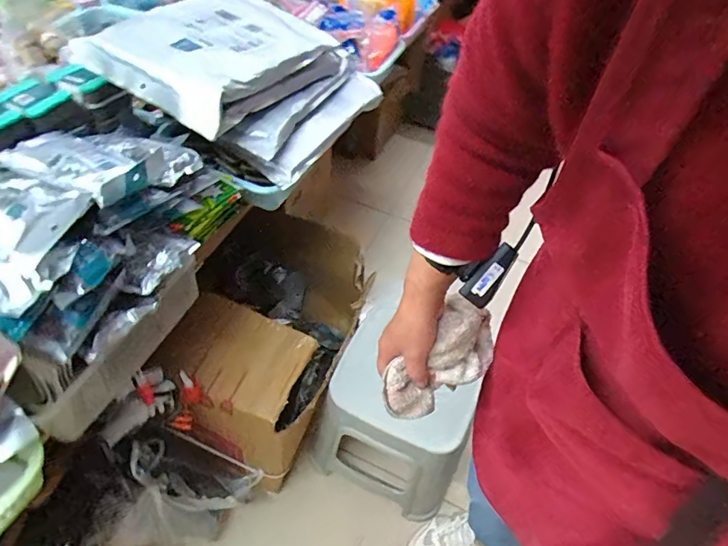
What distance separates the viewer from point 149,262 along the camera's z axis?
0.61 meters

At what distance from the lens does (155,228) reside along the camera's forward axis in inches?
25.23

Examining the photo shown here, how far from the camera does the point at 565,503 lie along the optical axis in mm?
508

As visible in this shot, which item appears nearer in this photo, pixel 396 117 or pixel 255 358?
pixel 255 358

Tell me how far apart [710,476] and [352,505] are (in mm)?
839

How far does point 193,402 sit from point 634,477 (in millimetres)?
674

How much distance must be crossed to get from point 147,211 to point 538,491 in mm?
605

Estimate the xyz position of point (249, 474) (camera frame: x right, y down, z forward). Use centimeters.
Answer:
(-23.6, 41.2, 92.1)

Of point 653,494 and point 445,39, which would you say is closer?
point 653,494

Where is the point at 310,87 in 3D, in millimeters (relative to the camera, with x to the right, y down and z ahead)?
(-102, -350, 868)

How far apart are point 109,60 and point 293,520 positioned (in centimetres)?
96.5

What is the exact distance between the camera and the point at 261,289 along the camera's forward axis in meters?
1.25

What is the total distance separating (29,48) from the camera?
41.58 inches

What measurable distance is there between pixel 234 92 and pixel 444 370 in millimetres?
527

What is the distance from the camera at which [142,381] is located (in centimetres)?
68.5

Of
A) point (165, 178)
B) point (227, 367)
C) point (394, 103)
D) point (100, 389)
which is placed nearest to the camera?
point (100, 389)

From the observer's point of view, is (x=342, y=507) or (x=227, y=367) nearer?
(x=227, y=367)

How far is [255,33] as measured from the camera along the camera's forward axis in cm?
84.8

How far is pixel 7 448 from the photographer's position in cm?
48.4

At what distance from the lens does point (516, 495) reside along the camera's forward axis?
56.3 centimetres

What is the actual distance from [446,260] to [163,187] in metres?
0.43

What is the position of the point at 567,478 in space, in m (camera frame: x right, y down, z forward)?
(0.220, 0.222, 0.500)

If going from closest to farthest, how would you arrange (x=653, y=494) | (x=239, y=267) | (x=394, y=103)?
(x=653, y=494)
(x=239, y=267)
(x=394, y=103)
